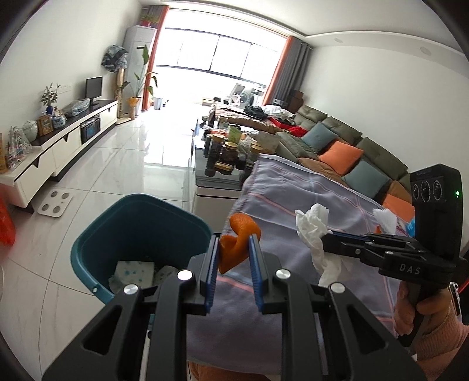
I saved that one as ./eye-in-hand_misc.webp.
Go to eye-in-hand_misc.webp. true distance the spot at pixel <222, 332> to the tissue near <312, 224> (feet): 0.4
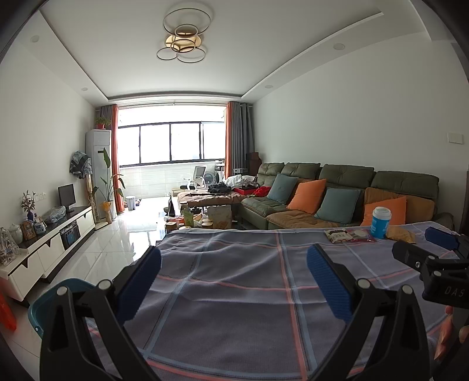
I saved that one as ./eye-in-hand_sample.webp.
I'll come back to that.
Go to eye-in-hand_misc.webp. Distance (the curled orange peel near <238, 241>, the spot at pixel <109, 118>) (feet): 8.8
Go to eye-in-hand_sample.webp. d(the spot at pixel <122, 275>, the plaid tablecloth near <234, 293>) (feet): 0.7
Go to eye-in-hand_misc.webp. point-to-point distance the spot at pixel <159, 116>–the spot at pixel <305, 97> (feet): 9.4
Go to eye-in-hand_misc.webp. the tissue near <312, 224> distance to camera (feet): 0.6
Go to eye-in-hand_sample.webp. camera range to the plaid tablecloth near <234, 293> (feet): 0.8
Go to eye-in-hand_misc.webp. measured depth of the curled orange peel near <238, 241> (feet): 0.4
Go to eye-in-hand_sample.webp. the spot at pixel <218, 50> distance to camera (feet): 5.8
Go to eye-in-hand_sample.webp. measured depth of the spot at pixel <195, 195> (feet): 8.8
